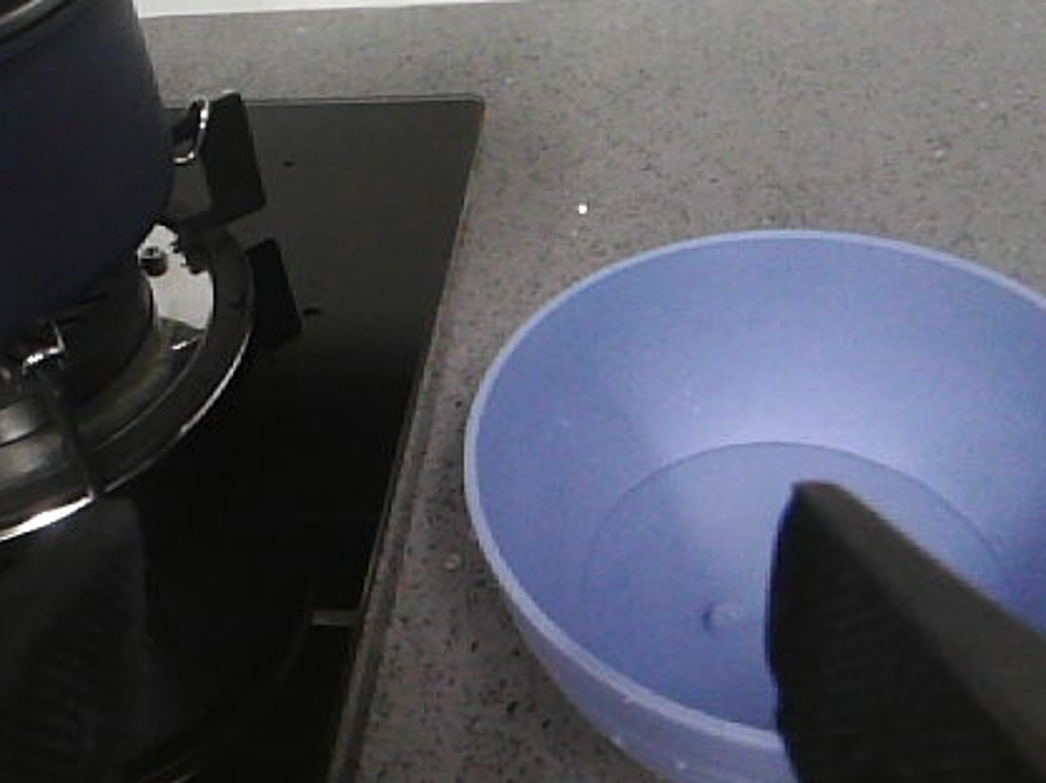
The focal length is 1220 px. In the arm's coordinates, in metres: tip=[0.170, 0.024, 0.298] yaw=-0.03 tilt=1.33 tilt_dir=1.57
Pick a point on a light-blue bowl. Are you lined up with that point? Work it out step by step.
Light-blue bowl: pixel (711, 397)
Going straight down, the gripper lands: below the image
Error right in the image ≈ 0.051 m
Error up in the image ≈ 0.176 m
Image right, in the arm's axes = (cos(yaw), sin(yaw)) = (cos(-0.03), sin(-0.03)) = (1.000, -0.030)
Image up, in the arm's axes = (-sin(yaw), cos(yaw)) = (0.030, 1.000)
Move = error right × image right + error up × image up = 0.051 × (1.000, -0.030) + 0.176 × (0.030, 1.000) = (0.056, 0.174) m
Target = tip + move = (0.170, 0.024) + (0.056, 0.174) = (0.226, 0.198) m
Length of the move = √(0.056² + 0.174²) = 0.183 m
Lined up (within 0.02 m)? 0.183 ≥ 0.02, so no
